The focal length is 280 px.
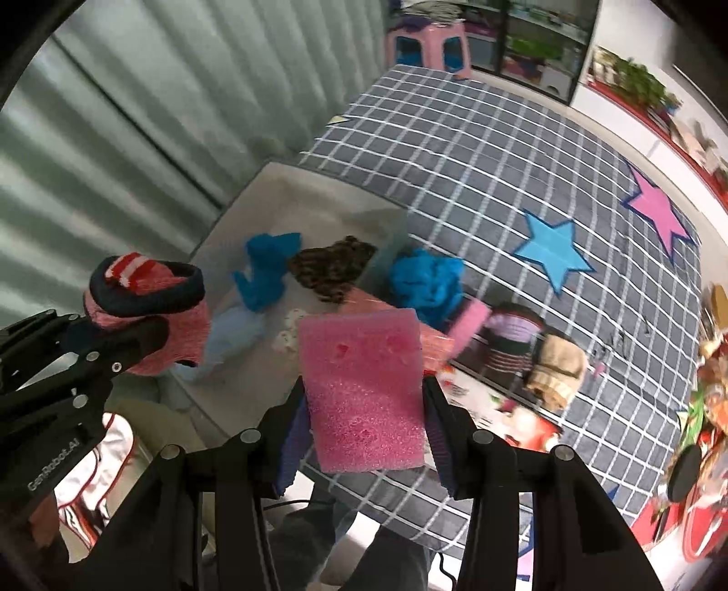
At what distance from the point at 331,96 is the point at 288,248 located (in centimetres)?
105.6

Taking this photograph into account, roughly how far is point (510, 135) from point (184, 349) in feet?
1.750

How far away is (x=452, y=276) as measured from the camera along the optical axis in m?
0.305

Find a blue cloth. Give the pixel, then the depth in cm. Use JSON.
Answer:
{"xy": [427, 282], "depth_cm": 27.6}

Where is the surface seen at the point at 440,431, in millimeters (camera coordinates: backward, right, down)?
(-84, 24, 40)

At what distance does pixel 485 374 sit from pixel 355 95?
136.8 cm

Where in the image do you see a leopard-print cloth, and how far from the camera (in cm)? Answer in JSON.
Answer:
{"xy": [331, 268], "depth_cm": 30.8}

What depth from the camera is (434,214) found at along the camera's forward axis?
0.354 metres

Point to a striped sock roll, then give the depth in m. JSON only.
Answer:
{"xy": [509, 341], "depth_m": 0.258}

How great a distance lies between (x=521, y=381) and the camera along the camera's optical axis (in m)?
0.285

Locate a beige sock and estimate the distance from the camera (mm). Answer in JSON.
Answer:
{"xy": [554, 372], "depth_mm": 248}

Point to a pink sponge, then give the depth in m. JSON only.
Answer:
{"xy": [364, 387], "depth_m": 0.104}

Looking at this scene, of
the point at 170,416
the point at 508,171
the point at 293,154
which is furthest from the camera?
the point at 293,154

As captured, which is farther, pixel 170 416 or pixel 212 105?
pixel 170 416

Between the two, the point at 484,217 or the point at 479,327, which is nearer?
the point at 479,327

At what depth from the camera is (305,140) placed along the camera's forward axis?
1014mm

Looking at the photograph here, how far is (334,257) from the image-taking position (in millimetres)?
314

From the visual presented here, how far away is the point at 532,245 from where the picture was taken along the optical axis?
32.2cm

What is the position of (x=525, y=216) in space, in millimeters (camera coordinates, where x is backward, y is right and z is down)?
(-334, 223, -133)

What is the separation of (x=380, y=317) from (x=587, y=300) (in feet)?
1.129

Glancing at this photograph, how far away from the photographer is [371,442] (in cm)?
10.7

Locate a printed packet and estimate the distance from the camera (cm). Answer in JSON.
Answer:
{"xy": [500, 409], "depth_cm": 22.5}

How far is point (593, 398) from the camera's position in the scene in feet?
0.844
